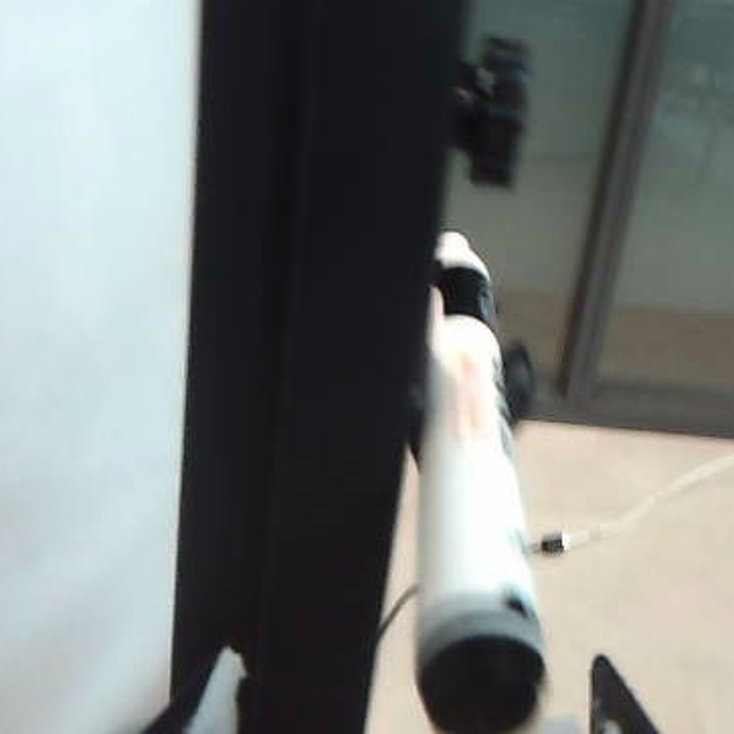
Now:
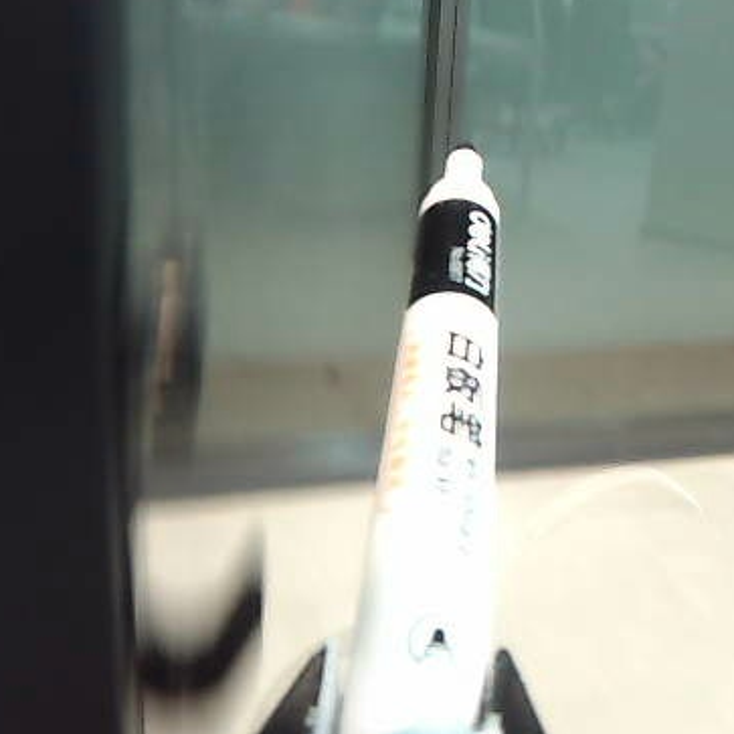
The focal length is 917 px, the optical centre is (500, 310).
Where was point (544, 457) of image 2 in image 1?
[697, 421]
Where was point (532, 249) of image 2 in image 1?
[710, 216]
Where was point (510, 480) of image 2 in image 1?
[658, 437]
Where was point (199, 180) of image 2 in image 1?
hidden
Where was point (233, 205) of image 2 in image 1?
hidden
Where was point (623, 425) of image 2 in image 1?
out of view
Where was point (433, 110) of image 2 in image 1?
[628, 63]
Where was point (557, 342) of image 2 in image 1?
[722, 313]
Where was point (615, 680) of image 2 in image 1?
out of view
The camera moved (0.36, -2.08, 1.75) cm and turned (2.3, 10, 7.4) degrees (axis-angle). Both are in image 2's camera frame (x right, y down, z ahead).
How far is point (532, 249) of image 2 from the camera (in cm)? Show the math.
Match in image 1: (710, 216)
Lens distortion: small
With the camera's turn undone = (710, 216) rotated by (-2.3, -10, -7.4) degrees = (535, 239)
Shift in y = 239 − 249 = -10 px
Pixels from centre = 239 − 310 = -71 px
Depth = (focal length × move down − pixels from centre × move ahead) / shift = (917 × (-2.08) − (-71) × 1.75) / (-10) = (-1907.36 − (-124.25)) / (-10) = -1783.11 / (-10) = 178.3 cm
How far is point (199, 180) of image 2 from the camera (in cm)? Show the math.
Match in image 1: hidden, so can't triangulate
Estimated depth ≈ 154.6 cm
